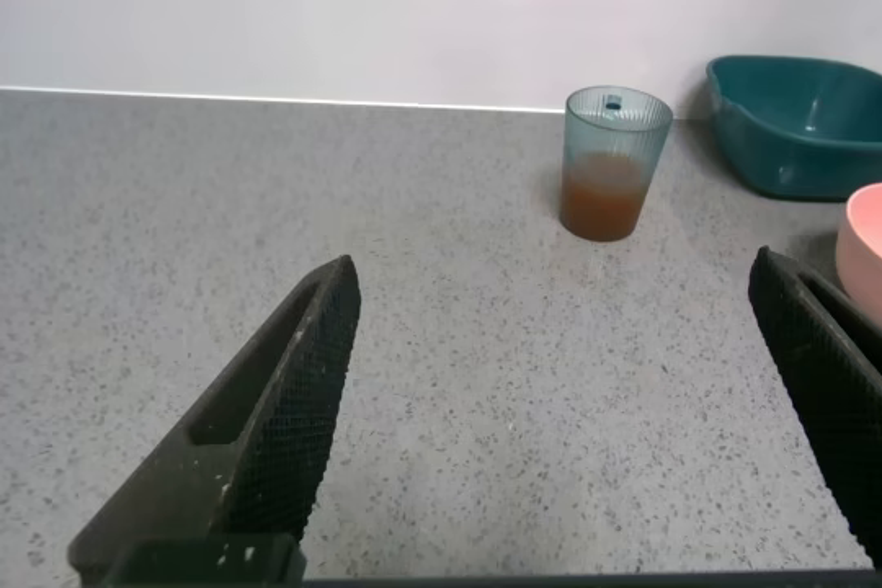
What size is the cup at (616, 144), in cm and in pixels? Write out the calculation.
Real span ≈ 13.0 cm
Edges: (612, 240), (620, 86)
Span in pixels = √((620 - 612)² + (240 - 86)²) = 154 px
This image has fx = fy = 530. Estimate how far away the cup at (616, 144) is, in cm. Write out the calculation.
Distance = focal length × real span / span in pixels = 530 × 13.0 / 154 = 44.7 cm
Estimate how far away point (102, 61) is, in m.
0.618
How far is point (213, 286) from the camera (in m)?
0.394
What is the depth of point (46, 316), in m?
0.364
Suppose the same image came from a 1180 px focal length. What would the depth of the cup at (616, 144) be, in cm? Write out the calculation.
Distance = focal length × real span / span in pixels = 1180 × 13.0 / 154 = 99.6 cm
